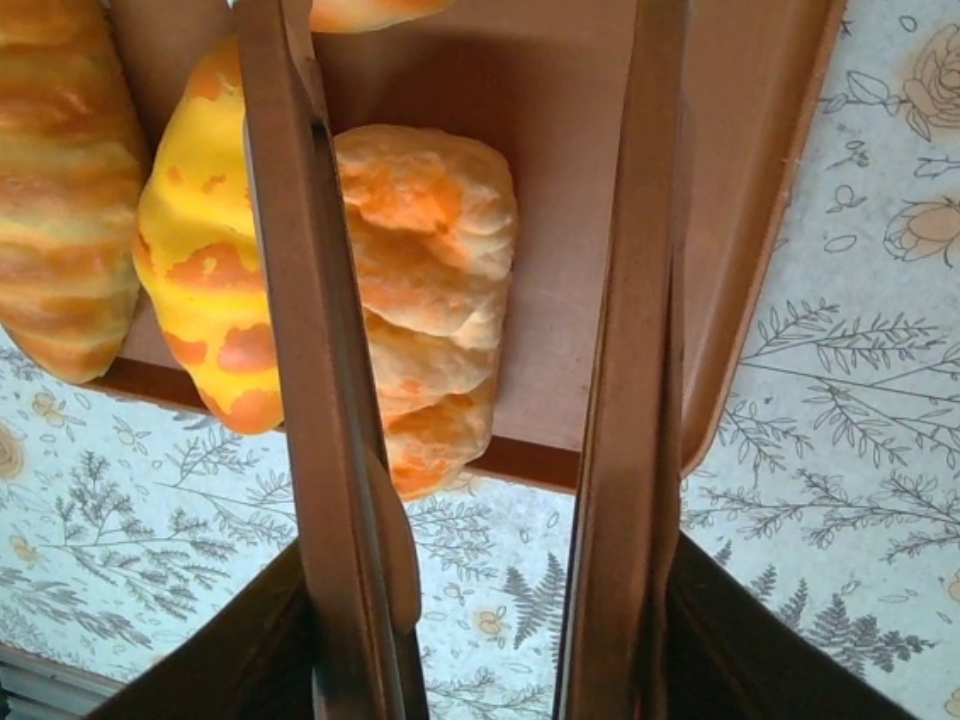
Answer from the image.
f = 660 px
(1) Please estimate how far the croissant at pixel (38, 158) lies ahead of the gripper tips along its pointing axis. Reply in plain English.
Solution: Measured along the approach axis, the fingertips are short of the croissant at pixel (38, 158) by 4.5 inches.
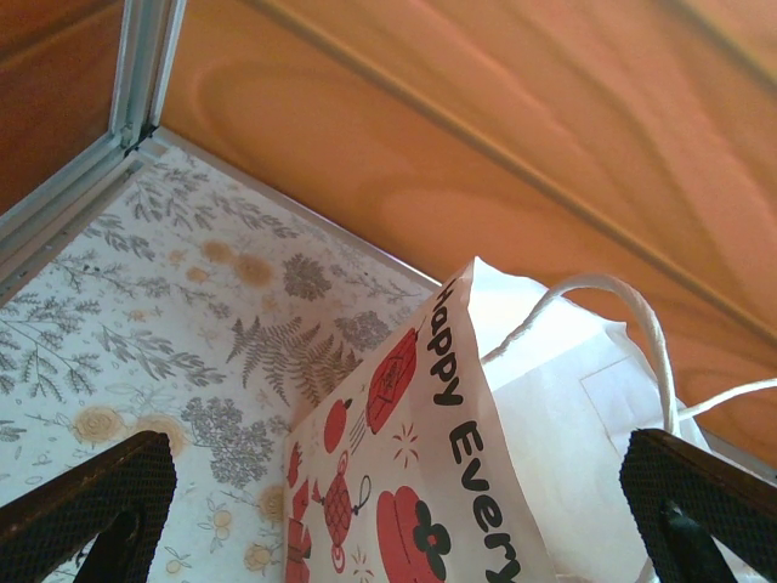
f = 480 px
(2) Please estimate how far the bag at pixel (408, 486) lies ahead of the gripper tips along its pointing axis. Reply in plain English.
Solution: Measured along the approach axis, the fingertips are short of the bag at pixel (408, 486) by 3.1 inches.
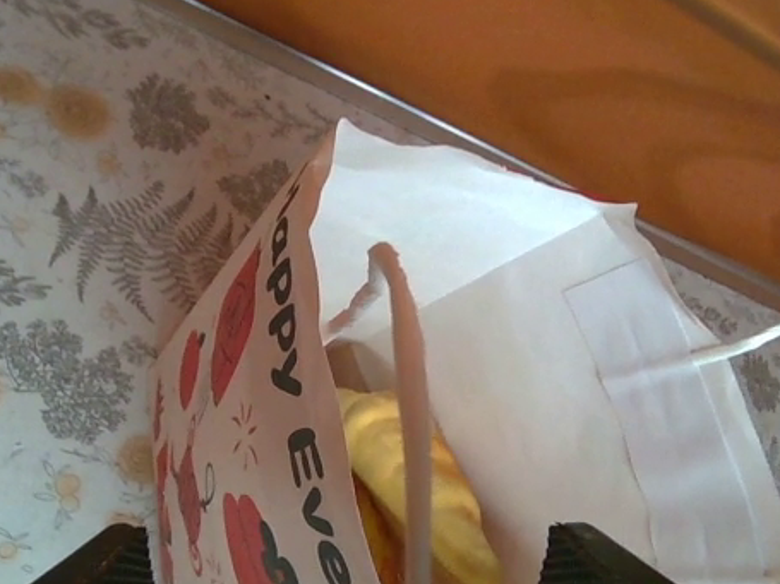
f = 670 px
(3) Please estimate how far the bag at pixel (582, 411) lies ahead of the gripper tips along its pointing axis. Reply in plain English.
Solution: Measured along the approach axis, the fingertips are short of the bag at pixel (582, 411) by 6.3 inches.
